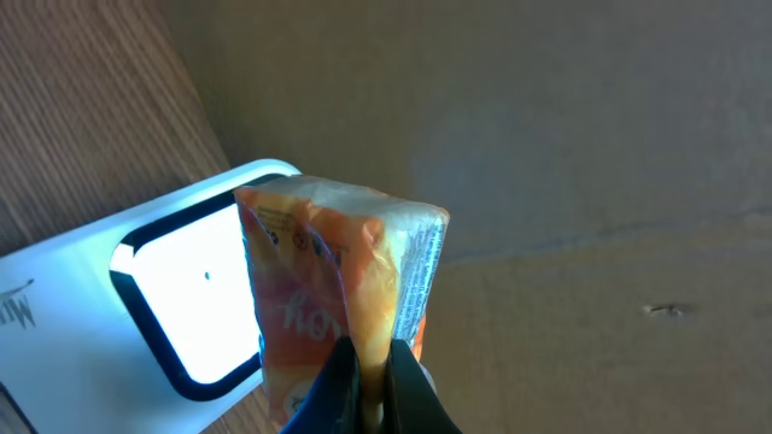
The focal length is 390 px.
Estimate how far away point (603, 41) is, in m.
0.163
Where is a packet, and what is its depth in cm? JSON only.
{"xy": [344, 241], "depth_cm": 8.0}
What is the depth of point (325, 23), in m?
0.218
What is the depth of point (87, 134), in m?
0.196
